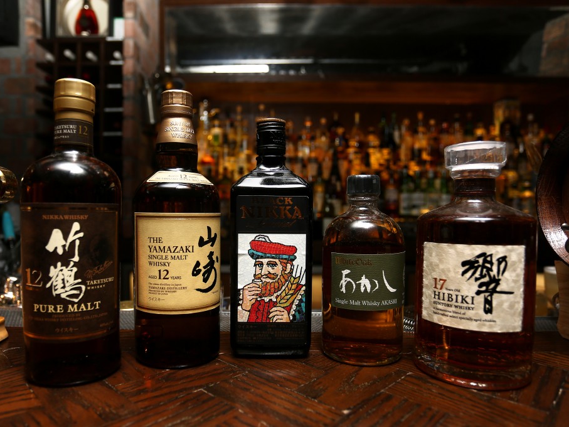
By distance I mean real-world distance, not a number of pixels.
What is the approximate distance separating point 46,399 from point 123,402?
0.29 feet

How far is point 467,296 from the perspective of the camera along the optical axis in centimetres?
49

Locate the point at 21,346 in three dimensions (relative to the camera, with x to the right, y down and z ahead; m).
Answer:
(-0.41, 0.21, 0.58)

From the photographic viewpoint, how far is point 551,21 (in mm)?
1874

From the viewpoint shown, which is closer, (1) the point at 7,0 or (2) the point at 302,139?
(1) the point at 7,0

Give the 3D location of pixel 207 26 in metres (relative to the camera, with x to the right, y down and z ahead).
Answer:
(-0.37, -0.91, 1.83)

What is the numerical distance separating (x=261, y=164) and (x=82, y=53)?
5.11ft

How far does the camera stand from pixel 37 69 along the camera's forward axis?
1805mm

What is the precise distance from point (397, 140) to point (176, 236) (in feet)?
6.13

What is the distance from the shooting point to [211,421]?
0.39m

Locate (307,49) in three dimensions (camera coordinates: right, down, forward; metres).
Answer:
(0.11, -0.82, 1.88)

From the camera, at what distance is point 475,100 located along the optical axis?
2.08m

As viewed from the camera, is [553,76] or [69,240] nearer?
[69,240]

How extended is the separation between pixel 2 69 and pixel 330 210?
5.82 ft

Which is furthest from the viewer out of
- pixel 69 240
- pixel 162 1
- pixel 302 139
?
pixel 302 139

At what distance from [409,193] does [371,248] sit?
62.0 inches

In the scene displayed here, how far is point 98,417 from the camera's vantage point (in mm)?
388

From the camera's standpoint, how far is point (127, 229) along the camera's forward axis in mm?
1859

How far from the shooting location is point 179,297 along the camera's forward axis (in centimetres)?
52

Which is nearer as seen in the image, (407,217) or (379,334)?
(379,334)

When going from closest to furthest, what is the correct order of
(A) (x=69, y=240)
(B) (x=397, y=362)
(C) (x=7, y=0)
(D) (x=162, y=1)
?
(A) (x=69, y=240), (B) (x=397, y=362), (C) (x=7, y=0), (D) (x=162, y=1)

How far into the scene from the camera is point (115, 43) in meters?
1.70

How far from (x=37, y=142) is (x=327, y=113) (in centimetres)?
152
